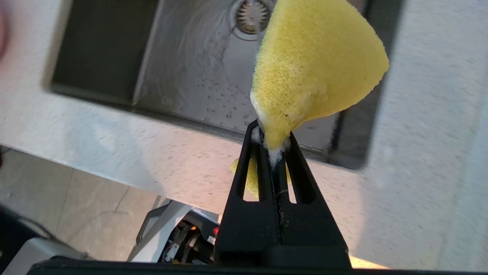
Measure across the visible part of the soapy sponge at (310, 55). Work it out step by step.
Actual size ~ 5.8 cm
Endpoints: (251, 102), (362, 16)
Size in the image = sqrt((362 - 251)**2 + (102 - 16)**2) = 140 px
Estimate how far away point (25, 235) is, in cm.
39.7
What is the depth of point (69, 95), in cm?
42.2
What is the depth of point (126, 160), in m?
0.362
